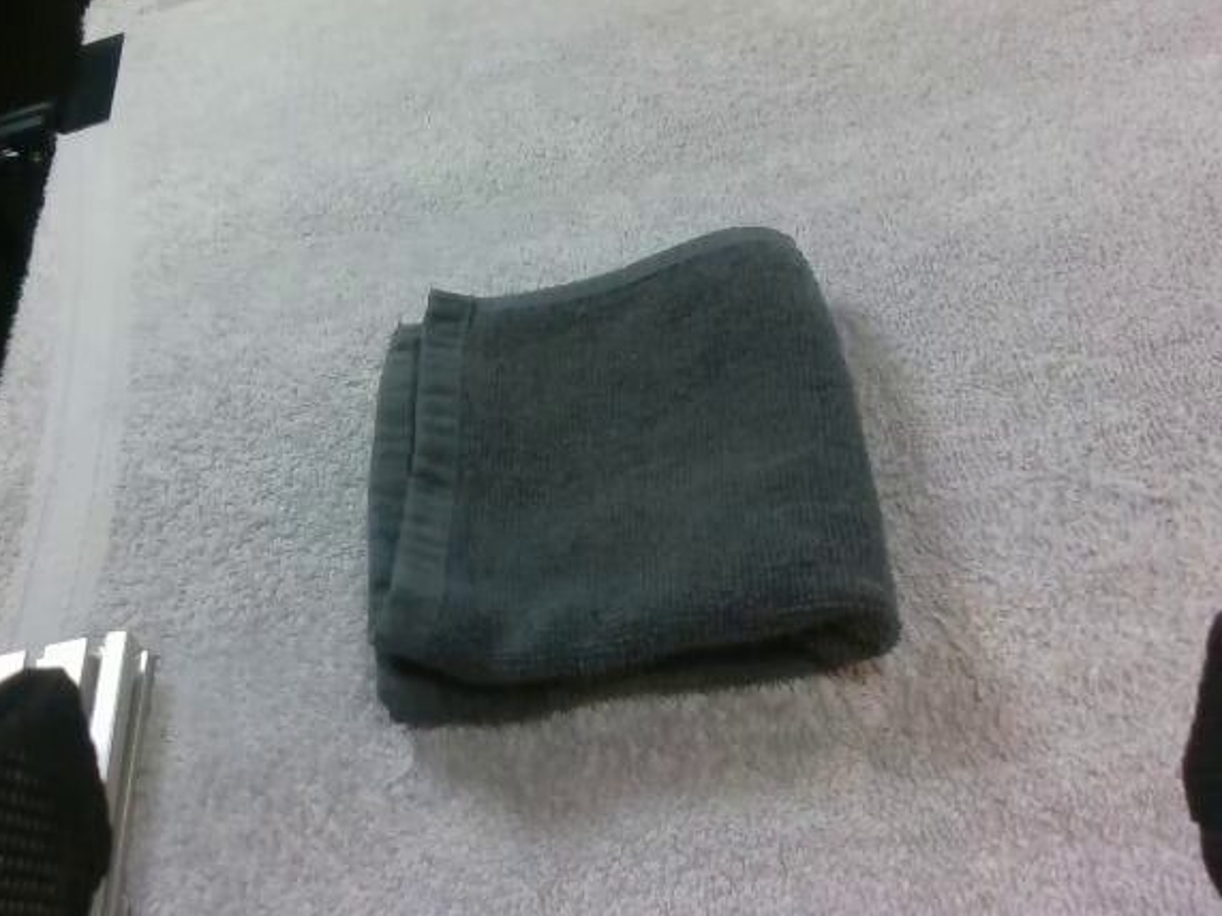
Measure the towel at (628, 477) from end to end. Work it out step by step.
Real size ≈ 13.9 cm
Endpoints: (372, 525), (860, 434)
Apparent size = √((860 - 372)² + (525 - 434)²) = 496 px
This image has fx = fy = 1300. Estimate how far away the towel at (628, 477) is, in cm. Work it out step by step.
Distance = focal length × real size / apparent size = 1300 × 13.9 / 496 = 36.4 cm
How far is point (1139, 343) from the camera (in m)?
0.39
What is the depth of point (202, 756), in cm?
36.6
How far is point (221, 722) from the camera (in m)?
0.37
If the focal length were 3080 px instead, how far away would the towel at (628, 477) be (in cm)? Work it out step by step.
Distance = focal length × real size / apparent size = 3080 × 13.9 / 496 = 86.3 cm
